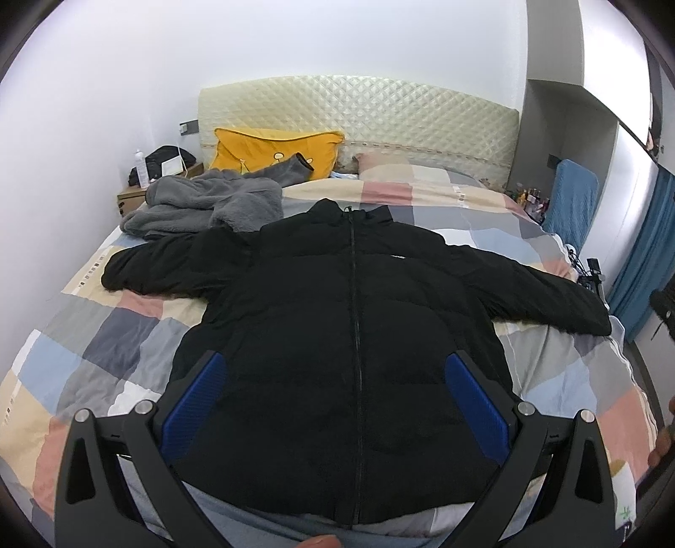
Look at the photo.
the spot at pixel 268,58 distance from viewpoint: 94 cm.
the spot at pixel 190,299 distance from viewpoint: 47 cm.
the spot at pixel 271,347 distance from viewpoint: 34 cm.
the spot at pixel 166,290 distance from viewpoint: 47 cm.
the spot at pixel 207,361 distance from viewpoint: 10 cm.
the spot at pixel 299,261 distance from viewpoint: 53 cm.
